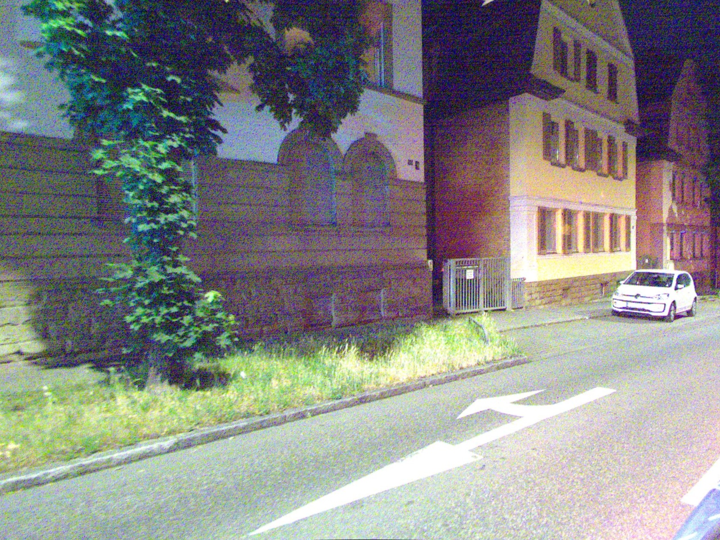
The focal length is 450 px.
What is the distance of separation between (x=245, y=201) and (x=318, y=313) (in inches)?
104

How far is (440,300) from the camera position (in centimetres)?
1482

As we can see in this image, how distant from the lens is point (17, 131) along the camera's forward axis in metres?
6.07

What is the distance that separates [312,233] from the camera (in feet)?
29.6

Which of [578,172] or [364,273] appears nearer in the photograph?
[364,273]

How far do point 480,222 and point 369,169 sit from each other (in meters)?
6.80

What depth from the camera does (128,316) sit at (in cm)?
455

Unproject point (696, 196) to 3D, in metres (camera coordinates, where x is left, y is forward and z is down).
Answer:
(-19.62, 25.59, -4.09)

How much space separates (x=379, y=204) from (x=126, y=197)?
6647 millimetres

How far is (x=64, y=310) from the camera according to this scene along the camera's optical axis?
250 inches

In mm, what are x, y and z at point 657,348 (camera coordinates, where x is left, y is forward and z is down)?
(-5686, 8444, 1432)

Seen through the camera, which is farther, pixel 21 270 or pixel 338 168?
pixel 338 168

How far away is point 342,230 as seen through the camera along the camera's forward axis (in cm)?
952

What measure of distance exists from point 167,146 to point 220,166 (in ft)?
10.7

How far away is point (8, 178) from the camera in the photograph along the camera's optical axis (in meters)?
5.99

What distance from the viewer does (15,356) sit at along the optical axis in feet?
20.0

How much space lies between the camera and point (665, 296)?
509 inches

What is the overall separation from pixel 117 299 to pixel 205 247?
319 centimetres

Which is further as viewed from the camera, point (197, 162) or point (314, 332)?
point (314, 332)

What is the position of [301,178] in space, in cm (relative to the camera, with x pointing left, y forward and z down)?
(117, 900, -177)

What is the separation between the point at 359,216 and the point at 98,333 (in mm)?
5473

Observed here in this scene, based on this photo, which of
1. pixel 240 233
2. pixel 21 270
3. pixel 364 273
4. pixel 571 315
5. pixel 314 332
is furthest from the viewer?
pixel 571 315

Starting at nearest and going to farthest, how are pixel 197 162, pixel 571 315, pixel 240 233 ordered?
pixel 197 162, pixel 240 233, pixel 571 315
